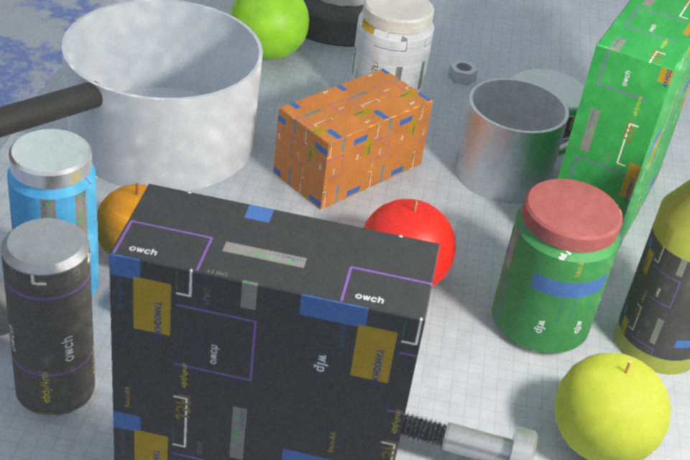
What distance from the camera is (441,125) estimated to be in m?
1.085

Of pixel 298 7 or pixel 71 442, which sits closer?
pixel 71 442

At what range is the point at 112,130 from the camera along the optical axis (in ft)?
3.013

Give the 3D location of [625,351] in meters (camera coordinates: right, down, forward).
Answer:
(0.216, 0.093, 0.857)

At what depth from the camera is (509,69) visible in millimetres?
1186

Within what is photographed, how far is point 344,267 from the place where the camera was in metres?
0.563

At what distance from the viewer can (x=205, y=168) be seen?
3.124 feet

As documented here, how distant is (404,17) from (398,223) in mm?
257

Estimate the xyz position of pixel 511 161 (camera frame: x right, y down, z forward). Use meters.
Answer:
(0.145, -0.060, 0.969)

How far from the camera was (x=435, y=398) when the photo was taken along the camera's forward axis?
2.632ft

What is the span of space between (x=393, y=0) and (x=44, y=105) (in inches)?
14.03

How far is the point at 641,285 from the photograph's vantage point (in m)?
0.825

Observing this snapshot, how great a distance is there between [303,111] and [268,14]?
0.187m

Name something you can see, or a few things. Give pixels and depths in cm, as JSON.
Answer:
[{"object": "pot", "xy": [156, 67], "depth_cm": 106.0}]

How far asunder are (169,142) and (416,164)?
0.768ft

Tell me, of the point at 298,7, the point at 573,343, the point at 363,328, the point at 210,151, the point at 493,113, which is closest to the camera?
the point at 363,328

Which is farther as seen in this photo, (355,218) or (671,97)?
(355,218)

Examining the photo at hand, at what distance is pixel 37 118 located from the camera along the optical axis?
2.783 ft
